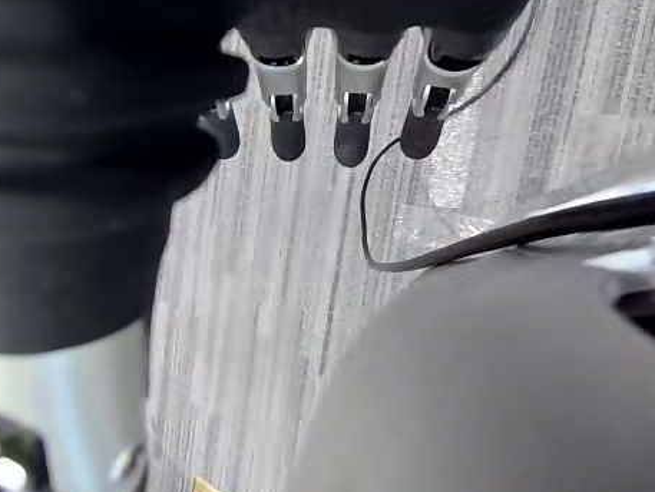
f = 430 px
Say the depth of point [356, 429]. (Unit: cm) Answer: About 8.7 cm
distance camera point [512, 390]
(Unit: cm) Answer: About 8.3 cm
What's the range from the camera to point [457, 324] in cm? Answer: About 10.1 cm
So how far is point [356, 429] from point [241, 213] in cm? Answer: About 83.0 cm
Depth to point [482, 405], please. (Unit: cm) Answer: About 8.2 cm
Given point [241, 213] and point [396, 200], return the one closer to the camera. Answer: Point [396, 200]
